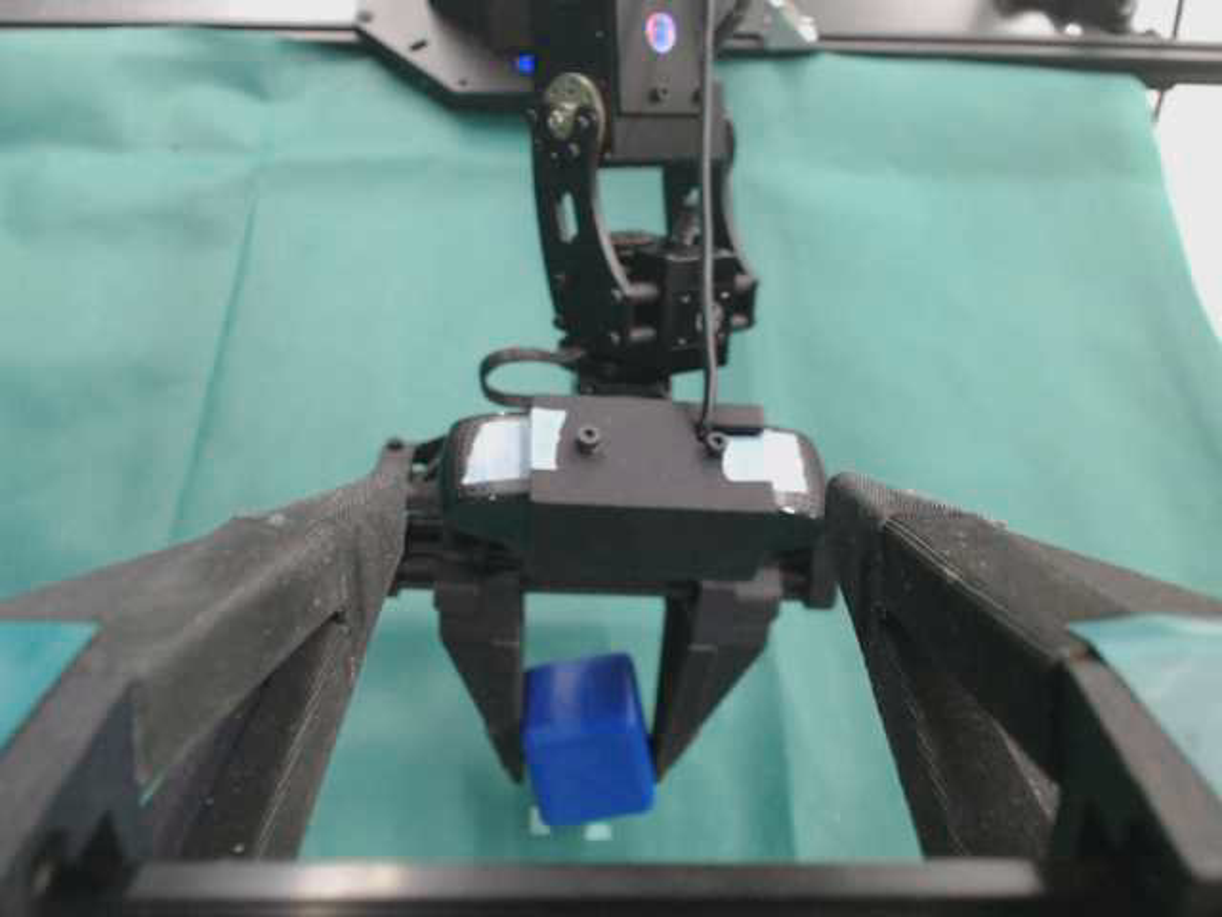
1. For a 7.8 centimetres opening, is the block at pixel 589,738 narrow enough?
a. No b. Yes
b
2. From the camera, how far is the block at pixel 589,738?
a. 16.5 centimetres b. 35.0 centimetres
b
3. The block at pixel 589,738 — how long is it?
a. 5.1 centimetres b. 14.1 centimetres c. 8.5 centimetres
a
